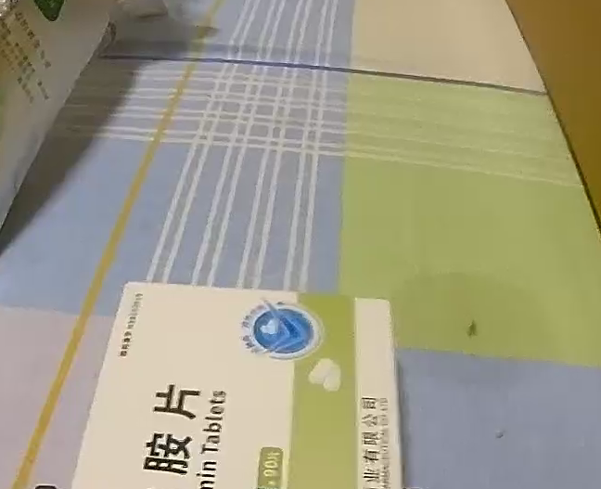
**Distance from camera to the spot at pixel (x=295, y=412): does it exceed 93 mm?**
Yes.

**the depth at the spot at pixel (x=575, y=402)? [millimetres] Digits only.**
193

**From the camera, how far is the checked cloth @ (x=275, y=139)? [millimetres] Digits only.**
281

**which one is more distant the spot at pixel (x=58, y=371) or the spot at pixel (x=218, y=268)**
spot at pixel (x=218, y=268)

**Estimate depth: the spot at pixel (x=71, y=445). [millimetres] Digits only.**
168

